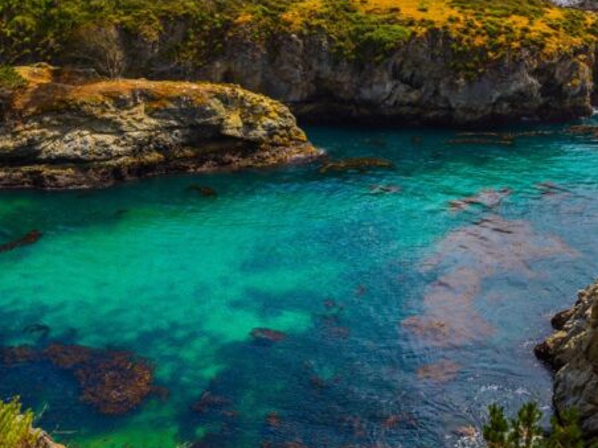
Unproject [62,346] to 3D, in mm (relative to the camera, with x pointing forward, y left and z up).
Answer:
(25677, 8992, -4682)

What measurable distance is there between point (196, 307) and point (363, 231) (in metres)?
12.0

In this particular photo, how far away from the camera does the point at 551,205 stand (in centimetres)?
4100

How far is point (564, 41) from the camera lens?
62.6 metres

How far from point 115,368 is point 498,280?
1740 centimetres

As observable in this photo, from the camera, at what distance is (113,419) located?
21.7 meters

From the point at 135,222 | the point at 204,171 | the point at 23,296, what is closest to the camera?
the point at 23,296

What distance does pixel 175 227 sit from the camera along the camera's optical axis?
127 feet

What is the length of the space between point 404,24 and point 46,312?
45412 millimetres

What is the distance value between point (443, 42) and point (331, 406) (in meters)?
44.7

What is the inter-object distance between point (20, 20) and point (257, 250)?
129 ft

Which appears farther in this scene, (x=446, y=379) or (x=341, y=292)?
(x=341, y=292)

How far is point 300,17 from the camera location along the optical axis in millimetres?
64132

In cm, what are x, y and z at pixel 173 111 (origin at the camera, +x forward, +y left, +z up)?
(4794, 878, 785)

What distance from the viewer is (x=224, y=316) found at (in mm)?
28595

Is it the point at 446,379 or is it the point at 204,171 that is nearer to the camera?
the point at 446,379

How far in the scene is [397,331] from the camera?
27.2m

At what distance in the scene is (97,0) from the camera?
64443 mm

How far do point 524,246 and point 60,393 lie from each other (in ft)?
77.2

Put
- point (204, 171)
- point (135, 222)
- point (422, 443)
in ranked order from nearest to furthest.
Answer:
point (422, 443) → point (135, 222) → point (204, 171)

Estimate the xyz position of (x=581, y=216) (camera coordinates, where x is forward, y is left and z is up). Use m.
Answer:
(39.33, -15.90, 0.43)

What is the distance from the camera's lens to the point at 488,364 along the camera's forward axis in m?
24.9

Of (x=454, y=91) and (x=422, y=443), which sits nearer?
(x=422, y=443)
